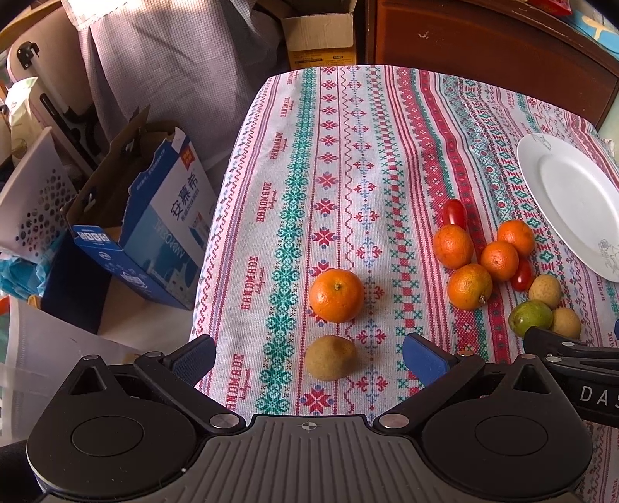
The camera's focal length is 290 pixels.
**Question:** Compute the depth of the spot at (279,343) in camera coordinates.
**Answer:** Around 17.4 cm.

**Question:** What's the camera depth reading for the spot at (90,245)?
**Answer:** Around 34.7 cm.

**Question:** Which has the larger depth value, the spot at (217,245) or the spot at (125,314)?
**Answer:** The spot at (125,314).

**Question:** closer one? the spot at (422,350) / the spot at (91,133)
**Answer:** The spot at (422,350).

**Question:** Give the depth of the spot at (323,239) relative to the camera.
**Answer:** Around 21.0 cm.

**Question:** Give me the direct distance from the spot at (279,343) to the spot at (91,133).
**Answer:** Around 66.2 cm.

